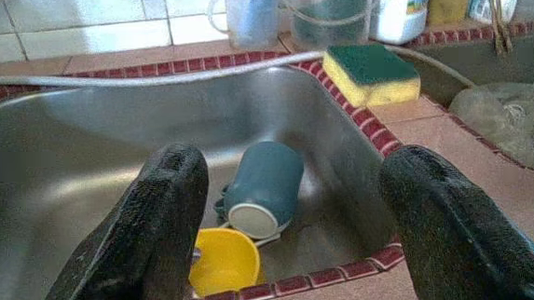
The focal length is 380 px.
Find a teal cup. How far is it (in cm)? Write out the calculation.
Pixel: (266, 190)
Edge pixels: (236, 174), (296, 206)
Size in pixels = √((296 - 236)² + (206 - 174)²) = 68 px
True size ≈ 7.7 cm
Depth = focal length · true size / size in pixels = 380 · 7.7 / 68 = 43.0 cm
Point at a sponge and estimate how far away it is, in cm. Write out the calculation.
Pixel: (371, 71)
Edge pixels: (330, 78), (417, 72)
Size in pixels = √((417 - 330)² + (78 - 72)²) = 87 px
True size ≈ 8.8 cm
Depth = focal length · true size / size in pixels = 380 · 8.8 / 87 = 38.4 cm
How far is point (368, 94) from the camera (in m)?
0.357
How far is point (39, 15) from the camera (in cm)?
46.5
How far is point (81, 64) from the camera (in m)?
0.475
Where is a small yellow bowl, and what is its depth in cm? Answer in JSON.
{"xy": [224, 260], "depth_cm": 36.3}
